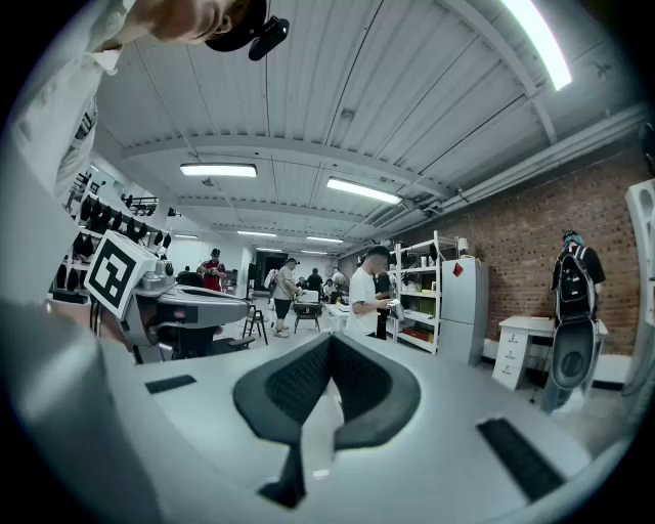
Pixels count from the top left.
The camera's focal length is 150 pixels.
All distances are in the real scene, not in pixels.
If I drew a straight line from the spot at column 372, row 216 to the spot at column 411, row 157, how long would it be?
2.05 meters.
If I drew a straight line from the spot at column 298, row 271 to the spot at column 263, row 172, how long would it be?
3.85 meters.
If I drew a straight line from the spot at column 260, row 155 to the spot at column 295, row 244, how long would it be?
3.65 meters.
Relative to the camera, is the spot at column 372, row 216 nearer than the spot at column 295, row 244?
Yep.
